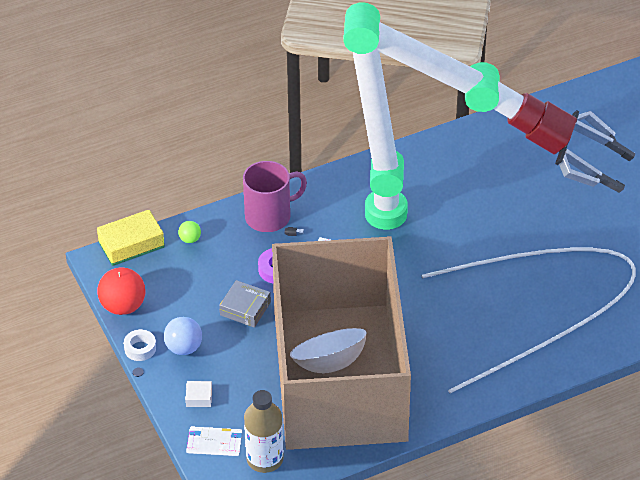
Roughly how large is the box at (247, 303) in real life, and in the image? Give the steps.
Physical size ≈ 7.2 cm
Edges: (225, 296), (265, 310)
Apparent size = √((265 - 225)² + (310 - 296)²) = 42 px
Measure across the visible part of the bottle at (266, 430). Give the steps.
Physical size ≈ 5.8 cm
Edges: (245, 432), (282, 430)
Apparent size = √((282 - 245)² + (432 - 430)²) = 37 px
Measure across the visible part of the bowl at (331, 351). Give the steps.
Physical size ≈ 11.7 cm
Edges: (297, 363), (364, 340)
Apparent size = √((364 - 297)² + (363 - 340)²) = 71 px
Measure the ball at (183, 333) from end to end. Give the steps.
Physical size ≈ 6.2 cm
Edges: (183, 317), (183, 354)
Apparent size = 354 - 317 = 37 px
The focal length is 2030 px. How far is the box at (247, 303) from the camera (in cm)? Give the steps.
Depth = focal length × physical size / apparent size = 2030 × 7.2 / 42 = 348.0 cm
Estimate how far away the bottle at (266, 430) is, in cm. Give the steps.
Depth = focal length × physical size / apparent size = 2030 × 5.8 / 37 = 318.2 cm
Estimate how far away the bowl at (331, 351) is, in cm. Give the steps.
Depth = focal length × physical size / apparent size = 2030 × 11.7 / 71 = 334.5 cm
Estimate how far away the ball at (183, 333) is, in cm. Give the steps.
Depth = focal length × physical size / apparent size = 2030 × 6.2 / 37 = 340.2 cm
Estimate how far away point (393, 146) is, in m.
3.514
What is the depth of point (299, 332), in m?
3.463
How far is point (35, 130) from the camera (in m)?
4.896
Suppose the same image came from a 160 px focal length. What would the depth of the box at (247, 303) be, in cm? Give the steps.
Depth = focal length × physical size / apparent size = 160 × 7.2 / 42 = 27.4 cm
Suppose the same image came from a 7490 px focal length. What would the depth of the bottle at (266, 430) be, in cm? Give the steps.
Depth = focal length × physical size / apparent size = 7490 × 5.8 / 37 = 1174.1 cm
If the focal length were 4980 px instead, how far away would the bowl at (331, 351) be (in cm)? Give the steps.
Depth = focal length × physical size / apparent size = 4980 × 11.7 / 71 = 820.6 cm
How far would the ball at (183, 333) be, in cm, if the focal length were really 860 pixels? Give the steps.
Depth = focal length × physical size / apparent size = 860 × 6.2 / 37 = 144.1 cm
